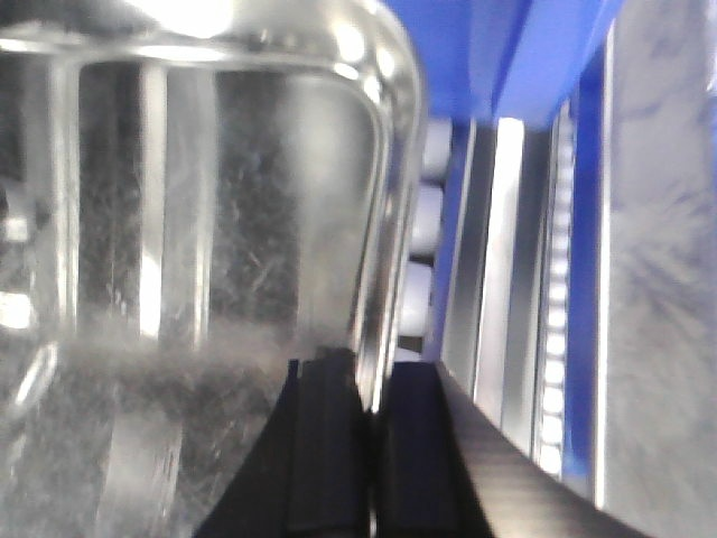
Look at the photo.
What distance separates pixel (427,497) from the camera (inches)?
About 3.0 in.
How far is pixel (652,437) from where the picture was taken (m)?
Looks like 0.190 m.
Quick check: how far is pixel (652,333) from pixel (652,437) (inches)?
~1.4 in
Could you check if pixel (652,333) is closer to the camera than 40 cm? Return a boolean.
true
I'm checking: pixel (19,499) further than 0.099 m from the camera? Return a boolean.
true
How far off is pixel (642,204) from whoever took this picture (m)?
Maybe 0.219 m.
